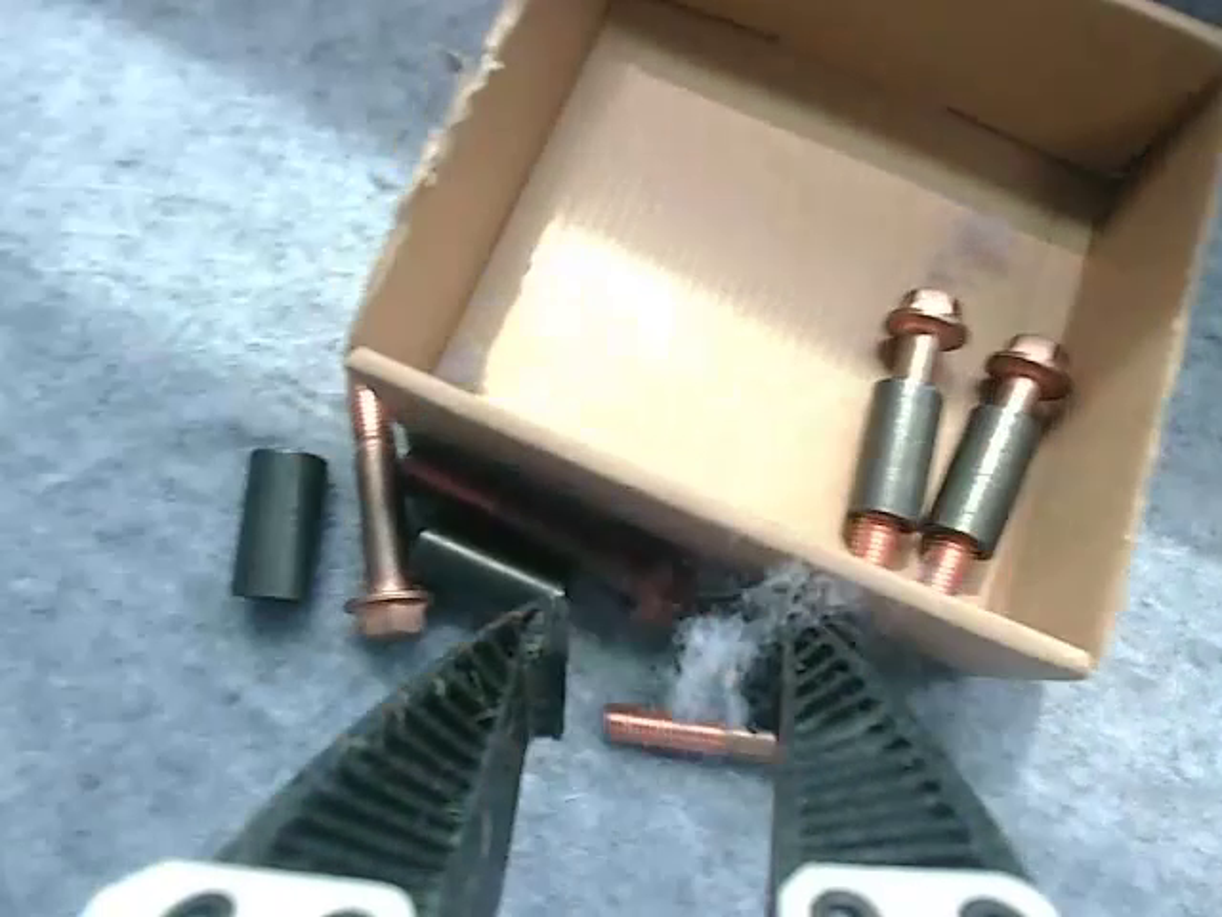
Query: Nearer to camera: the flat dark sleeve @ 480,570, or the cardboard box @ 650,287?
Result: The flat dark sleeve
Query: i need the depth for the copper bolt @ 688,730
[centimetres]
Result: 20cm
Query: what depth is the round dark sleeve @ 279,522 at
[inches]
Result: 8in
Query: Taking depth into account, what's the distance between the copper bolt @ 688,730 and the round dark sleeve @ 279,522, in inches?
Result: 4in
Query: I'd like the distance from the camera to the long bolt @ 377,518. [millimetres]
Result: 200mm
